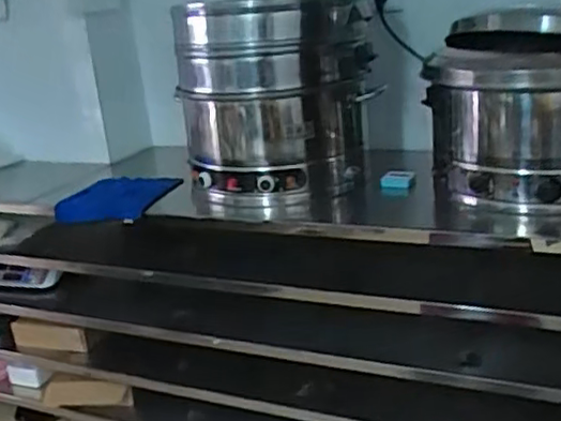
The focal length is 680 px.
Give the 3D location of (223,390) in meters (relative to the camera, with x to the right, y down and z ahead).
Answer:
(-0.164, 0.516, 1.952)

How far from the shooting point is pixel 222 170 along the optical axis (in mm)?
1754

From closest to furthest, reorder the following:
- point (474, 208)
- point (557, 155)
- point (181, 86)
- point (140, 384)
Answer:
1. point (557, 155)
2. point (474, 208)
3. point (181, 86)
4. point (140, 384)

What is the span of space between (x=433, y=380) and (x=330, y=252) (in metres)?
0.389

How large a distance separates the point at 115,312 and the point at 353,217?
812 millimetres

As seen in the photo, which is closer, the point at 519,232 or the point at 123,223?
the point at 519,232

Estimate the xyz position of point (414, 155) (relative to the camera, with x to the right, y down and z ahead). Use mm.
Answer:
(383, -156, 1940)

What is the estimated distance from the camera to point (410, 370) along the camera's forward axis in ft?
5.358

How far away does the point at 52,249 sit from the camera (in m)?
2.069

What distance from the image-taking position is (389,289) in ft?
5.098

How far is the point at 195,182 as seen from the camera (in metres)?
1.856

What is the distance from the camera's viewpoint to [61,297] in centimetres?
213.2

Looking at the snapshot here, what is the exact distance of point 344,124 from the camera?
1692mm

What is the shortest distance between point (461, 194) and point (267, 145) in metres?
0.555

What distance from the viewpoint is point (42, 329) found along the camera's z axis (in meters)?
2.215

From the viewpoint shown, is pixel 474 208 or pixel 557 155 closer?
pixel 557 155

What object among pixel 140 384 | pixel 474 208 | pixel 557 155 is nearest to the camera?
pixel 557 155

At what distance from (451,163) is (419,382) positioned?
0.531m

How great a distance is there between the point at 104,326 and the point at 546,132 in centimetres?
137.1

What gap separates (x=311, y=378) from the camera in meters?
1.787

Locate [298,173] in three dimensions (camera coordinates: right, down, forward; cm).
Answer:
(4.4, -9.3, 168.3)

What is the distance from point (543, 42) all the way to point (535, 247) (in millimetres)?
415

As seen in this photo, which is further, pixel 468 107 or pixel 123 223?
pixel 123 223
